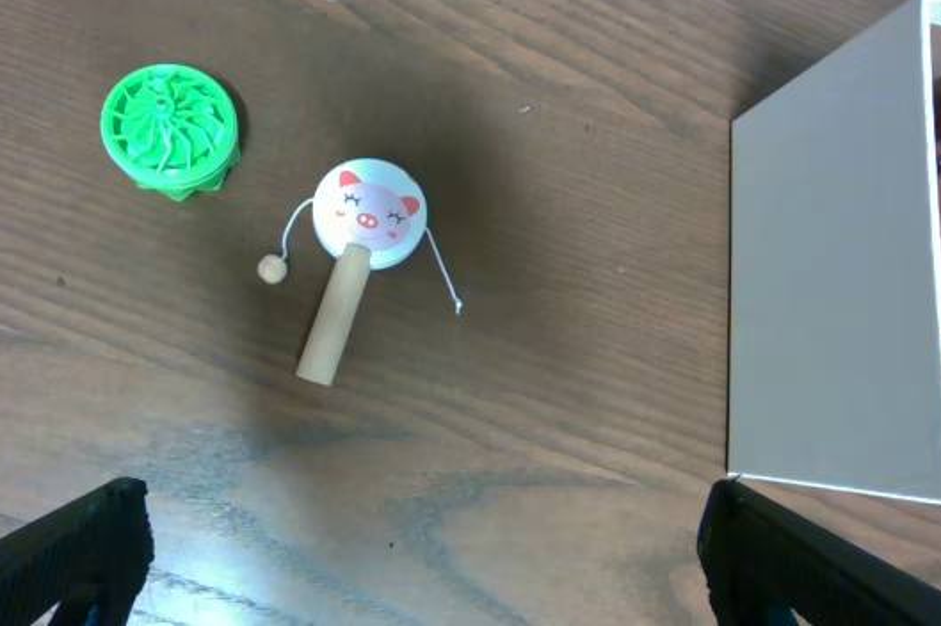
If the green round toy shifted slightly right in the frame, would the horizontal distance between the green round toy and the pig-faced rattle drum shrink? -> yes
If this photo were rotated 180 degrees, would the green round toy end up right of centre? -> yes
